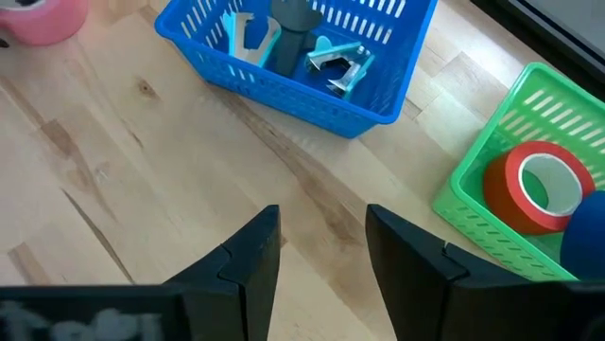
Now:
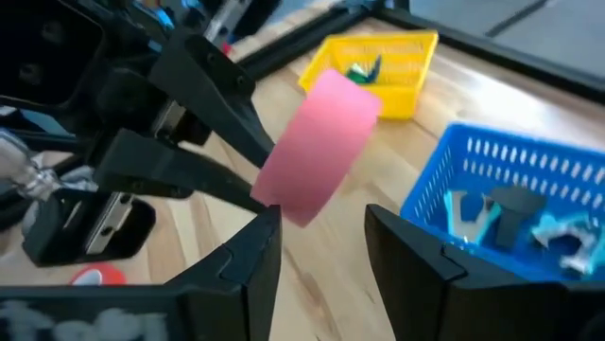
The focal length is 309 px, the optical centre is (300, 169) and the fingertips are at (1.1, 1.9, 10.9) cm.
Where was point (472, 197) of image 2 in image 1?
[257, 23]
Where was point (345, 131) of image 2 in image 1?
out of view
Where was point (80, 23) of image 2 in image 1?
out of view
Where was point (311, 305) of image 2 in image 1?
[58, 157]
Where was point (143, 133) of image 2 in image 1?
out of view
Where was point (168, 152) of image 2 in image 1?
out of view
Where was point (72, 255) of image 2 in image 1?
out of view
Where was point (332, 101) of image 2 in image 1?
out of view
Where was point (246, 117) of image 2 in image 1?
out of view
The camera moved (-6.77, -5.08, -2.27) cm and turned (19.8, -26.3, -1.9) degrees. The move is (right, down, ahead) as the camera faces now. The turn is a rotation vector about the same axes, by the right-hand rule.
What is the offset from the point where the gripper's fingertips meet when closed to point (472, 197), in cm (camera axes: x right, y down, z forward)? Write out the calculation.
Match in image 1: (257, 23)
Lens distortion: small
With the camera's turn undone = (257, 23) rotated by (-19.8, 26.3, 1.9) degrees = (404, 138)
Shift in x = 404 - 472 = -68 px
Pixels from centre = 404 - 300 = 104 px
Depth = (focal length * move right - pixels from centre * move ahead) / shift = (309 * (-6.77) - 104 * (-2.27)) / (-68) = (-2091.93 - (-236.08)) / (-68) = -1855.85 / (-68) = 27.3 cm
Right of the camera: about 15.4 cm
Down from the camera: about 2.5 cm
From the fingertips = (right, down, depth) - fingertips = (15.4, 2.5, 27.3) - (1.1, 1.9, 10.9) = (14.3, 0.6, 16.4) cm
If I closed now, would that point be between the fingertips? no
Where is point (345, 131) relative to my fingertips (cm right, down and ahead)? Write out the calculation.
Match in image 1: out of view, so can't triangulate
Estimated depth: about 9.9 cm
Right of the camera = (x - centre x) * depth / focal length = (345 - 300) * 9.9 / 309 = 1.4 cm
Down from the camera = (y - centre y) * depth / focal length = (131 - 169) * 9.9 / 309 = -1.2 cm
From the fingertips = (right, down, depth) - fingertips = (1.4, -1.2, 9.9) - (1.1, 1.9, 10.9) = (0.3, -3.1, -1.0) cm
If I closed now, would that point be between the fingertips? no
